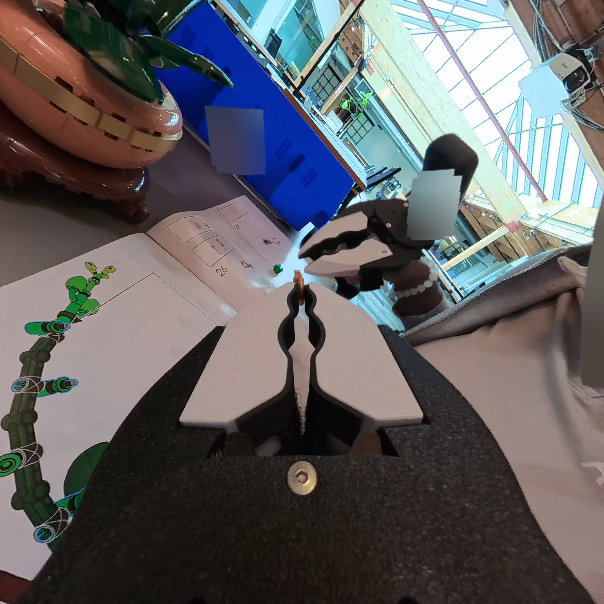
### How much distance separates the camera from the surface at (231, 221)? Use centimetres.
About 26.8cm.

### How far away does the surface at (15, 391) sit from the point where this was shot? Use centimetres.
About 8.8cm.

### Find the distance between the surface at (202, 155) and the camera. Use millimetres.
About 315mm.

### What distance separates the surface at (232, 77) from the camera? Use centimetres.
About 28.2cm.

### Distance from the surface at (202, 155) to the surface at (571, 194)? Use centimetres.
About 703.2cm.

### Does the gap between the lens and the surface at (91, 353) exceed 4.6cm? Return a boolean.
True

